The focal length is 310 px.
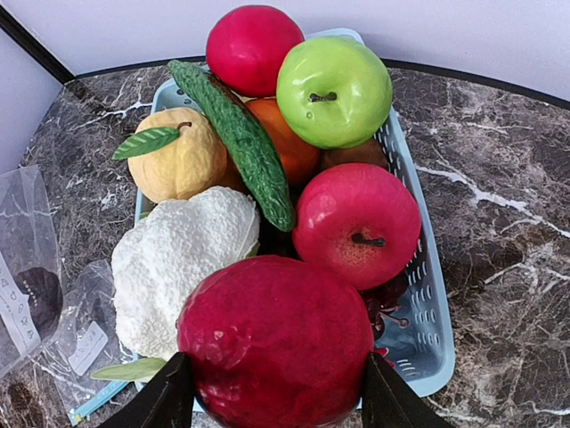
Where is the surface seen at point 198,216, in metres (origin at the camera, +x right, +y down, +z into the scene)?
(-0.041, 0.001, 0.158)

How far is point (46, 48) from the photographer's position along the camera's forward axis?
510mm

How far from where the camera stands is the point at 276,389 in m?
0.076

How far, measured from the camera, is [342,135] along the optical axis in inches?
7.06

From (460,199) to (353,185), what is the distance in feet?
0.517

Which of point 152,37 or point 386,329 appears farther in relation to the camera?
point 152,37

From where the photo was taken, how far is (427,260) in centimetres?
16.4

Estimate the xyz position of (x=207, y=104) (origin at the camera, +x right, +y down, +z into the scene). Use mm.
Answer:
(-49, -78, 203)

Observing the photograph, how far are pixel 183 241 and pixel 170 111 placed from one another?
113 mm

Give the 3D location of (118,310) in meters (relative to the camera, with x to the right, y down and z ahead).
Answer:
(-0.084, 0.051, 0.142)

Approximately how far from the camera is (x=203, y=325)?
87 millimetres

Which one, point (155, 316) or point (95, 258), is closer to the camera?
point (155, 316)

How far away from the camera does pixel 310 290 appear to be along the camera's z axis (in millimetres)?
92

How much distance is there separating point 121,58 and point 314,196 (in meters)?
0.562

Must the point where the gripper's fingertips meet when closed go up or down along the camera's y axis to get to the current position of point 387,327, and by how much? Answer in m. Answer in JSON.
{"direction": "down", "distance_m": 0.038}

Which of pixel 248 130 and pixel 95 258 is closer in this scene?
pixel 248 130

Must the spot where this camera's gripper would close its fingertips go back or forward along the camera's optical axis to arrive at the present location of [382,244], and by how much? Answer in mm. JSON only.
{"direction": "forward", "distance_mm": 53}

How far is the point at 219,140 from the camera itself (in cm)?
21.4

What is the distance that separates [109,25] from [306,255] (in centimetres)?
53.2

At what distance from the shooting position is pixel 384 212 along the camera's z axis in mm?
149

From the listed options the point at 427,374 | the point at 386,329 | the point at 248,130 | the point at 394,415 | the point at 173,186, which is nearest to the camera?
the point at 394,415

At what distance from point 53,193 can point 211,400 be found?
1.633 feet

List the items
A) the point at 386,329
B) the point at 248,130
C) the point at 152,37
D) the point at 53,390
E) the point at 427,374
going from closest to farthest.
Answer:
the point at 427,374 < the point at 248,130 < the point at 386,329 < the point at 53,390 < the point at 152,37

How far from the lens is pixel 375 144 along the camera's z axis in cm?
22.3

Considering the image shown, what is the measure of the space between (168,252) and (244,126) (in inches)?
3.50

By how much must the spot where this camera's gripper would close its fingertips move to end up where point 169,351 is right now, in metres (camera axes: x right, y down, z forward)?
(-0.060, 0.024, 0.057)

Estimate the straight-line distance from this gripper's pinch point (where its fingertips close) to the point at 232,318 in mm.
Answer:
27
